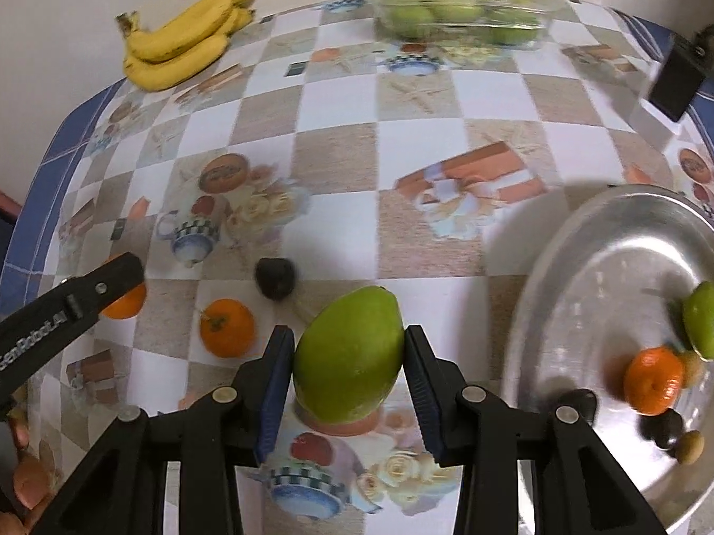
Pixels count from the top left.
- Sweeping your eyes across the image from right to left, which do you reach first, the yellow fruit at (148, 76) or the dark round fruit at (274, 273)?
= the dark round fruit
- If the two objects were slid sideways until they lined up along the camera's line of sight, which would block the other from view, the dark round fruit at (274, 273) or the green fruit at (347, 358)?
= the green fruit
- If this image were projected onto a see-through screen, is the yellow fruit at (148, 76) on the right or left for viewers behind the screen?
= right
